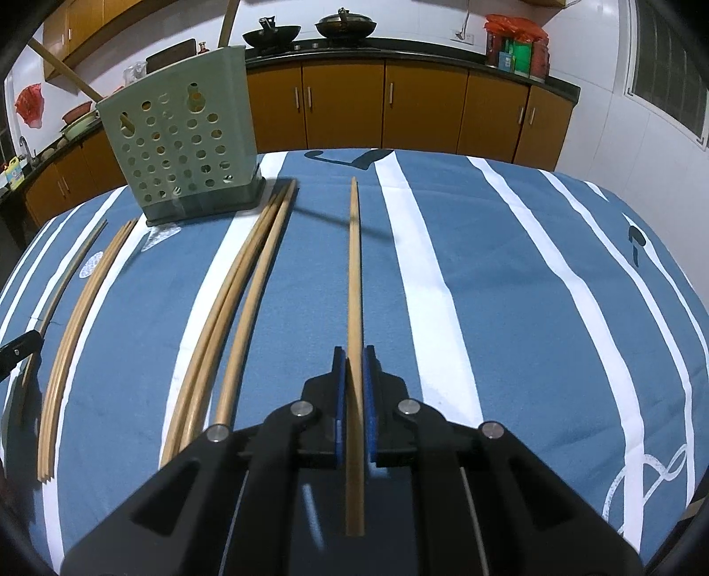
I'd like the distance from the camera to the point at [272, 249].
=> About 18.1 cm
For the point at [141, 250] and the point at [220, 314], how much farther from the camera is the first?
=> About 4.8 cm
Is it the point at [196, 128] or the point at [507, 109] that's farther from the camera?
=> The point at [507, 109]
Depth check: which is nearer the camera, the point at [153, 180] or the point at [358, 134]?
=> The point at [153, 180]
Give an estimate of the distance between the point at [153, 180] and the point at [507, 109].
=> About 157.0 cm
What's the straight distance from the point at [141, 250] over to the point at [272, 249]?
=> About 13.8 cm
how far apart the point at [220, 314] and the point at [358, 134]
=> About 131.8 cm
